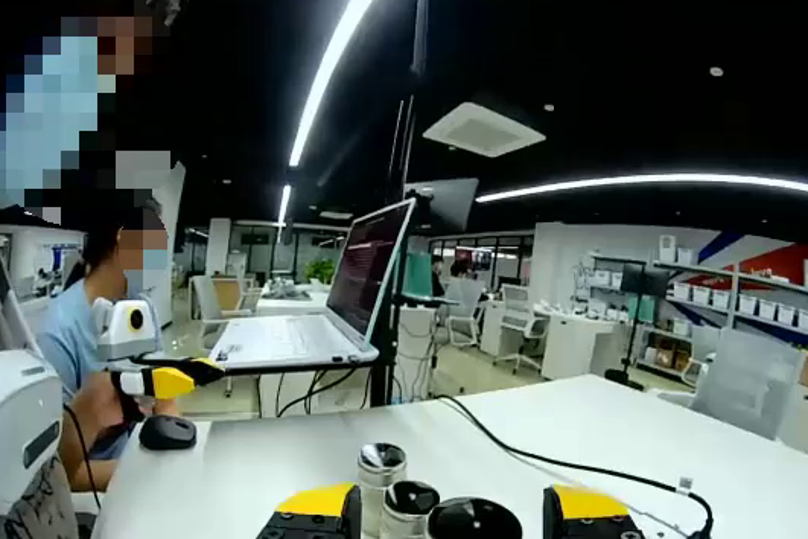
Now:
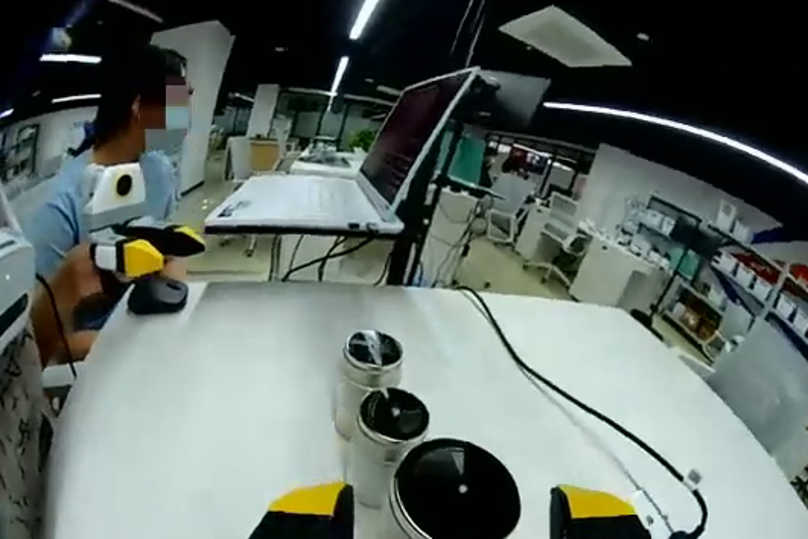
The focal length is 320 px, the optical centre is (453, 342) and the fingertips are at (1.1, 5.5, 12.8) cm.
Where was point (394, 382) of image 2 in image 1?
[403, 478]
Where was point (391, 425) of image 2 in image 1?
[411, 506]
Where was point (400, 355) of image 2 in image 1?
[403, 458]
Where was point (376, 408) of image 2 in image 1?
[396, 494]
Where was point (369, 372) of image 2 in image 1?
[381, 474]
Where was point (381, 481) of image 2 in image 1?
out of view
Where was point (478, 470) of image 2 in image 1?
[486, 511]
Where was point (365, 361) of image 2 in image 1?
[377, 466]
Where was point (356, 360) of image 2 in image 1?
[369, 466]
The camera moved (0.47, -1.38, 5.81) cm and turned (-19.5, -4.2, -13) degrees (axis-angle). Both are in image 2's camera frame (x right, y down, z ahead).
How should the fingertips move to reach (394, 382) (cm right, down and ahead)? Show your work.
In image 1: (403, 478)
Lens distortion: too large to triangulate
Depth ≈ 23.7 cm
Right of the camera = (x - centre x) * depth / focal length = (394 - 453) * 23.7 / 320 = -4.4 cm
Down from the camera = (y - centre y) * depth / focal length = (382 - 342) * 23.7 / 320 = 3.0 cm
Offset = (right, down, depth) - fingertips = (-4.4, 3.0, 23.7) - (1.1, 5.5, 12.8) = (-5.5, -2.5, 10.9) cm
Between the fingers? no
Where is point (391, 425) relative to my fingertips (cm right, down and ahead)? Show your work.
In image 1: (411, 506)
Lens distortion: too large to triangulate
Depth ≈ 17.8 cm
Right of the camera ≈ -3.6 cm
Down from the camera ≈ 4.8 cm
Offset = (right, down, depth) - fingertips = (-3.6, 4.8, 17.8) - (1.1, 5.5, 12.8) = (-4.7, -0.7, 5.0) cm
Between the fingers? no
